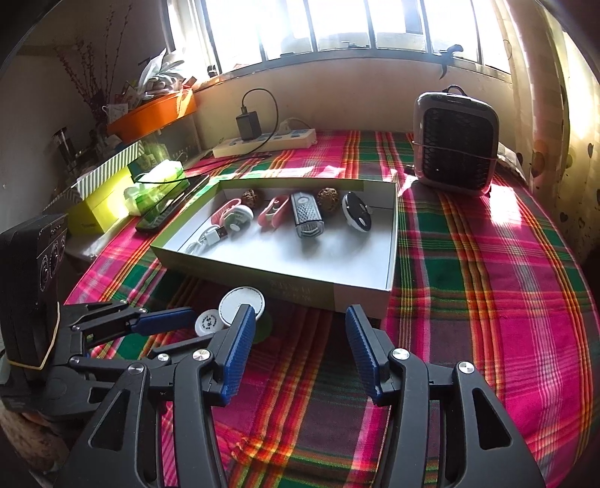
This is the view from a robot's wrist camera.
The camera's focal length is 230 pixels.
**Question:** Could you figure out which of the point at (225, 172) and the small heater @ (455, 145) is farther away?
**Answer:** point at (225, 172)

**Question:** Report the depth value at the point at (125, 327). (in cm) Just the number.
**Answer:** 13.7

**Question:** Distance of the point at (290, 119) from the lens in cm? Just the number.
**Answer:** 49.3

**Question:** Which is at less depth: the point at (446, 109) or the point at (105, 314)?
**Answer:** point at (105, 314)

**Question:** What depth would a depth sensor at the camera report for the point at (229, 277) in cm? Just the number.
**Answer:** 18.9

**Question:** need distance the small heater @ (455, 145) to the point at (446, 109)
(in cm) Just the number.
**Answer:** 4.6

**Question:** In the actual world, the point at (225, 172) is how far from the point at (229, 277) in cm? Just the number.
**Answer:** 31.6

